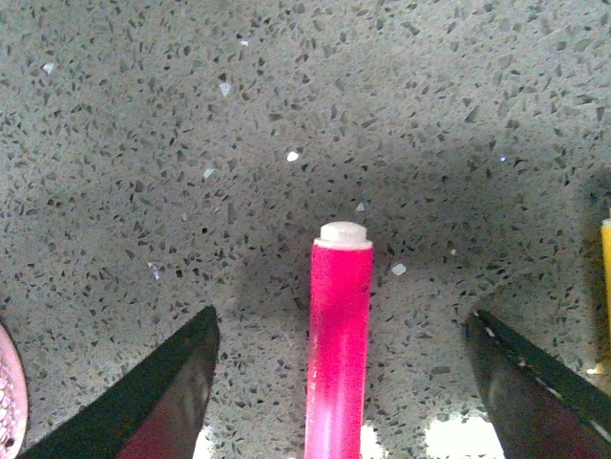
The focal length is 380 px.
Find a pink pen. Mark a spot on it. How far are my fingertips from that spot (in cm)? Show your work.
Where the fingertips would meet: at (335, 319), depth ≈ 10.0 cm
Pink pen: at (342, 252), depth ≈ 9.2 cm
Forward = object depth - fingertip depth = 9.2 - 10.0 = -0.8 cm
Right of the fingertips ≈ 0.1 cm
Down from the fingertips ≈ -1.8 cm
Total distance = sqrt(forward^2 + right^2 + down^2) = sqrt((-0.8)^2 + 0.1^2 + (-1.8)^2) = 2.0 cm
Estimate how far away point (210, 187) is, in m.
0.11
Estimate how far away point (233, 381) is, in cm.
11.2
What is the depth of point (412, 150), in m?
0.10
